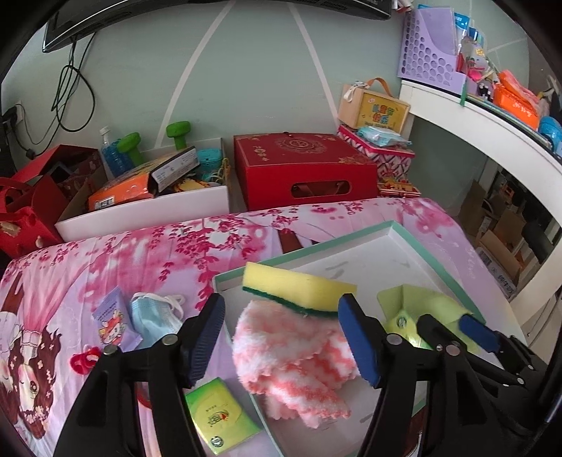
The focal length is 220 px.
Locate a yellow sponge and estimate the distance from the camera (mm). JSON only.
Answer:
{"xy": [295, 285], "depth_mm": 157}

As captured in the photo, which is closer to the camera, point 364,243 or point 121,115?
point 364,243

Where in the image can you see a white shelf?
(485, 119)

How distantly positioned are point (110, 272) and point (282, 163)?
1.235ft

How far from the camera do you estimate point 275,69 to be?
47.2 cm

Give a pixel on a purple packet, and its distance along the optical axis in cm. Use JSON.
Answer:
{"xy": [112, 316], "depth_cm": 19.0}

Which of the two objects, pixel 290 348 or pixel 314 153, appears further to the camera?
pixel 314 153

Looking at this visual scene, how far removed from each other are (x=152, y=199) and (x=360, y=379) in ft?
1.321

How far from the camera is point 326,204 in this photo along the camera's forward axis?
0.405m

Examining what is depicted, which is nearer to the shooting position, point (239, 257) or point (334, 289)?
point (334, 289)

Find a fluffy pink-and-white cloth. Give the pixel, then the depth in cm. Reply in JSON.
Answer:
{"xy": [292, 359], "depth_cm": 12.3}

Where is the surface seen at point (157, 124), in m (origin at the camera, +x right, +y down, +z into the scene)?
(-0.353, -0.339, 0.483)

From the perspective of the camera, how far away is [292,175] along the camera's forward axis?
1.435ft

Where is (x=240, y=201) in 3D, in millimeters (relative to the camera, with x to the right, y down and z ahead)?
(-93, -94, 491)

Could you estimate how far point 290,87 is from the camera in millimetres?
520

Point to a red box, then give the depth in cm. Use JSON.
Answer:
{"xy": [302, 165], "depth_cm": 43.4}

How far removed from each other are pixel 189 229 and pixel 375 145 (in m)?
0.515

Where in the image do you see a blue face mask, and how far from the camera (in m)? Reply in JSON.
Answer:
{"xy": [155, 316], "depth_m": 0.197}

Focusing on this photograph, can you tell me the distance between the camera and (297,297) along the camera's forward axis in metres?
0.154

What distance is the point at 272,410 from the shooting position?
0.461 feet

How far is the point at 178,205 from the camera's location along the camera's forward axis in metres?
0.349

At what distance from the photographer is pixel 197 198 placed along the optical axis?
353 mm

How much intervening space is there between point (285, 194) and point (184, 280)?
10.85 inches
